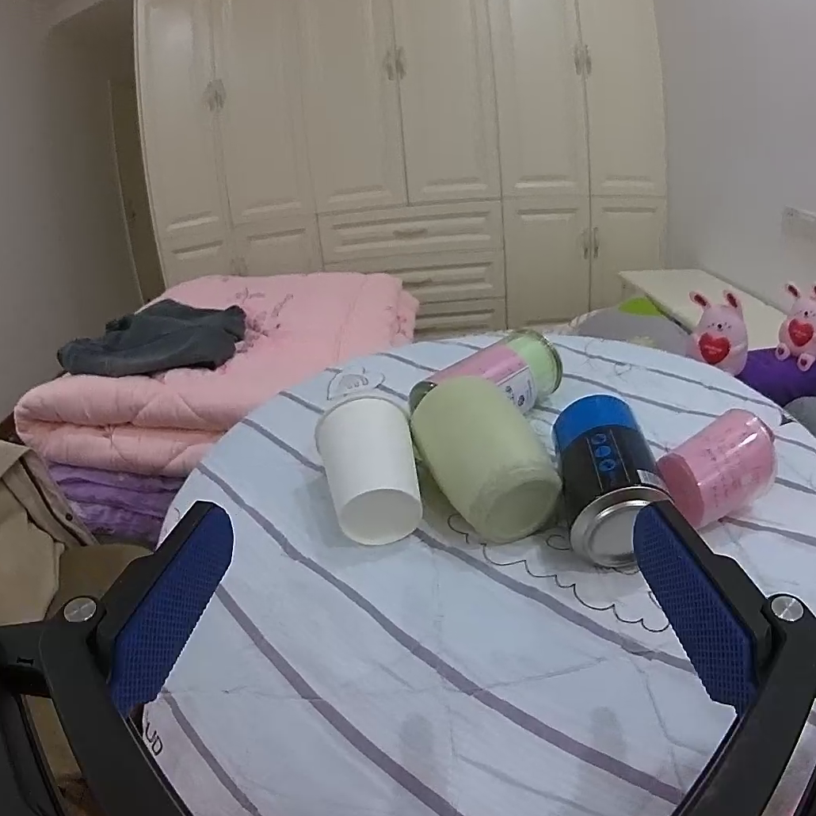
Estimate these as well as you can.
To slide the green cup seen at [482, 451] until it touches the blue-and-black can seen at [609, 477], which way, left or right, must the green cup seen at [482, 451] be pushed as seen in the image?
right

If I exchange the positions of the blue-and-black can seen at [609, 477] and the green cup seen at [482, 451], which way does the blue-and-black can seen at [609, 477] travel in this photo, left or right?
left

